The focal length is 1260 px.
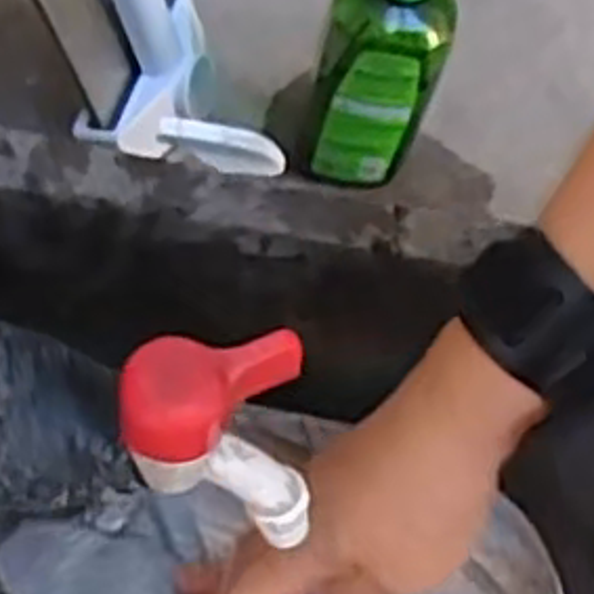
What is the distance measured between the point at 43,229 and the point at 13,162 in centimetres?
4.3

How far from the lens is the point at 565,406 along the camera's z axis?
0.383 meters

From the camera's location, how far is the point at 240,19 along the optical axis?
3.802 feet

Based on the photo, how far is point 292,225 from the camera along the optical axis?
57.6cm

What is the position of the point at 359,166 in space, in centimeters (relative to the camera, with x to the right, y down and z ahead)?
(5.1, -10.8, 105.9)

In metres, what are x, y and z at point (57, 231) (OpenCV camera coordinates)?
(-0.117, -0.032, 0.607)

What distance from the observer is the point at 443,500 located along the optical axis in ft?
1.334

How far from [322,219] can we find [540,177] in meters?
0.610

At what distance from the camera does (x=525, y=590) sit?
494 mm

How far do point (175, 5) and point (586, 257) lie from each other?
751mm

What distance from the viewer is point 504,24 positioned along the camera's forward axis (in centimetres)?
117.8

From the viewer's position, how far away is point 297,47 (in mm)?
1158

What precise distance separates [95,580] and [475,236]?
22.9 cm

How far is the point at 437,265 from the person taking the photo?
57.9 cm

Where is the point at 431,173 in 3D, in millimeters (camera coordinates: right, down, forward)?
(118, -109, 1134)

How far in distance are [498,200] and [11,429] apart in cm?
82.9

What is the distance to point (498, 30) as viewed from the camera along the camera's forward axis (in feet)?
3.845

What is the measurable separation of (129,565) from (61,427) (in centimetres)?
15.8
